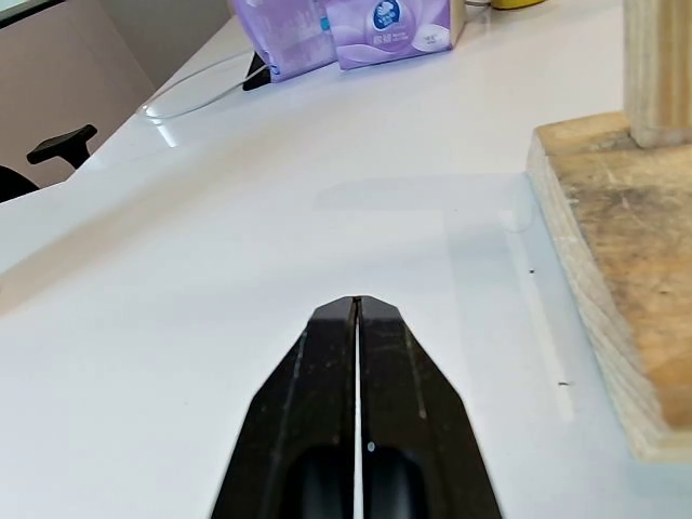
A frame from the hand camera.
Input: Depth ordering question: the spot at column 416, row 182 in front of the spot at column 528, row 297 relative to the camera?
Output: no
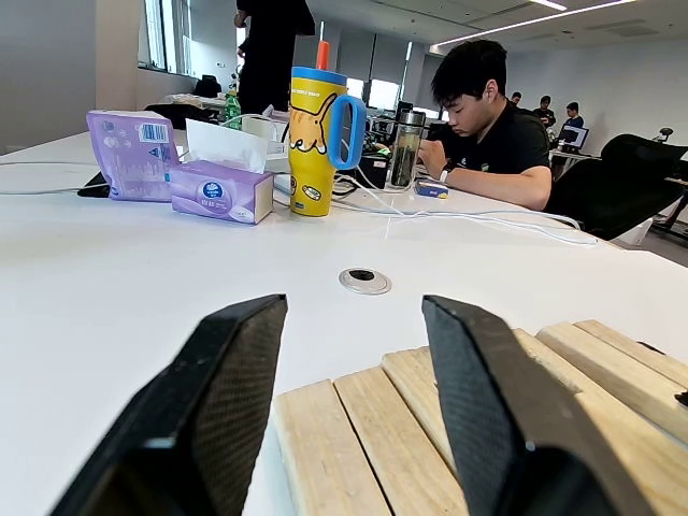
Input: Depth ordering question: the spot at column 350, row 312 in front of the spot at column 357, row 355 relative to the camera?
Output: no
